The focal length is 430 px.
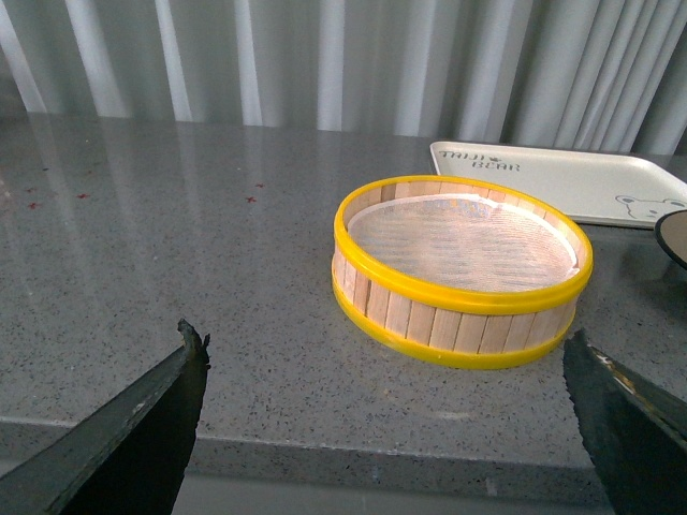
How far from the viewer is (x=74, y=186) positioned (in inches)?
21.84

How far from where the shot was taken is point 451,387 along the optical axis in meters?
0.30

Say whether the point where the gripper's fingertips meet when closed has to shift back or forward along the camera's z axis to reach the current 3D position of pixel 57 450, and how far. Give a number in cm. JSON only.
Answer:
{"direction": "back", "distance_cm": 3.7}

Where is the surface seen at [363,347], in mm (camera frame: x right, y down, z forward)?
(16, 63, 329)

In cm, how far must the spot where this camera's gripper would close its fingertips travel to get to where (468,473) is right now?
20.3

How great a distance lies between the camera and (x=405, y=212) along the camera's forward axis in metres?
0.46

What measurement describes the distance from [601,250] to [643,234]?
0.286 feet

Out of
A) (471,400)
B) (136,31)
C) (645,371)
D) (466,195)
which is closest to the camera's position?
(471,400)

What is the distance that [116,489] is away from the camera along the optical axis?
0.07 m

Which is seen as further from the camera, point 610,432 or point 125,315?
point 125,315

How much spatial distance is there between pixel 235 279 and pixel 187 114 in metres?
0.55

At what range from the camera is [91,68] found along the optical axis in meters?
0.78

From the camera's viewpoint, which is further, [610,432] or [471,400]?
[471,400]

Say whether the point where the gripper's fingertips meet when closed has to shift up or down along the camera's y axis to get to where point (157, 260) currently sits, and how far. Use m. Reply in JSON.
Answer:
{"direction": "up", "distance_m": 0.026}

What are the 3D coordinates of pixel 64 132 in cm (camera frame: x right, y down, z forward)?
(-48.8, -23.2, 74.5)

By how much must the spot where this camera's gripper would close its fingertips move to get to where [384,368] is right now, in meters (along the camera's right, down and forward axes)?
(0.022, 0.054, 0.211)

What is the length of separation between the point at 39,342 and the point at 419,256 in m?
0.31

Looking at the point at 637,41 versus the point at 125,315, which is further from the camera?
the point at 637,41

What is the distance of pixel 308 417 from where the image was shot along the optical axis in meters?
0.27

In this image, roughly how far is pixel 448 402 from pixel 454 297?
0.07 meters

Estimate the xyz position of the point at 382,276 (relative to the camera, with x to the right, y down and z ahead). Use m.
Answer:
(0.028, 0.008, 0.306)

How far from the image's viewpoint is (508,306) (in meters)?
0.28

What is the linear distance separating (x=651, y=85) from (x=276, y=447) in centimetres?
85.4

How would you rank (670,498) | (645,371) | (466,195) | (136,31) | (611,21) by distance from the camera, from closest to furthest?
(670,498) < (645,371) < (466,195) < (611,21) < (136,31)

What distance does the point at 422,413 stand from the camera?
0.28 metres

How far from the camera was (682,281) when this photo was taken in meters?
0.43

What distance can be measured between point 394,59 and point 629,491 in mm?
797
